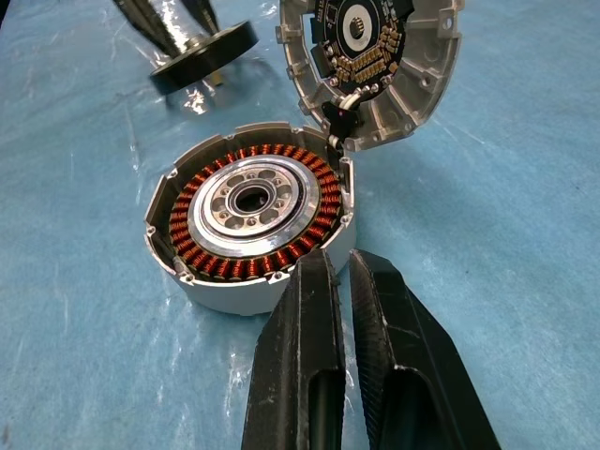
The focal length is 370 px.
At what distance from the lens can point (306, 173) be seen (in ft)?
0.532

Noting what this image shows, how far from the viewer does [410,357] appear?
6.2 cm

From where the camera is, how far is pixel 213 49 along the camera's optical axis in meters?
0.230

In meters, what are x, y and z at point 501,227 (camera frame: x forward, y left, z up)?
(0.168, -0.093, 0.000)

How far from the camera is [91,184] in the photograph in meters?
0.239

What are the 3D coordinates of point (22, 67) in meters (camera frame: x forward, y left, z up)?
(0.372, 0.281, 0.163)

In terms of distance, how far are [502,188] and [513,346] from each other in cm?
7.9

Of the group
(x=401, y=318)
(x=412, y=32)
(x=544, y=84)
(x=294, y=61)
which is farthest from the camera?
(x=544, y=84)

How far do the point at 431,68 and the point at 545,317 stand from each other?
103 millimetres

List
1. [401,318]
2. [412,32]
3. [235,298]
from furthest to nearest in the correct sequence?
[235,298] → [412,32] → [401,318]

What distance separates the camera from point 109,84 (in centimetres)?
31.6

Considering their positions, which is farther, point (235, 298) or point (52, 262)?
point (52, 262)

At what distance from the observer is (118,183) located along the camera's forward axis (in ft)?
0.771

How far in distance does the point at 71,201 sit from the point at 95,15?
31.6cm

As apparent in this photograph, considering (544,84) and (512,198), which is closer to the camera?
(512,198)

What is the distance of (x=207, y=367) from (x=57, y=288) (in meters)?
0.100

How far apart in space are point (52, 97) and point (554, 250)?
0.386 metres

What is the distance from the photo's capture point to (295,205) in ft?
0.499

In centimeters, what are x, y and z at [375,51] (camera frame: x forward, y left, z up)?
(13.5, -2.9, 6.5)

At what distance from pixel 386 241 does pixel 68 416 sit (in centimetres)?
15.6

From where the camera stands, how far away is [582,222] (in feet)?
0.532

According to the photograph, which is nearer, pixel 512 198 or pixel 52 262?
pixel 512 198

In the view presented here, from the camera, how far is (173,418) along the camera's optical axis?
14.4 cm
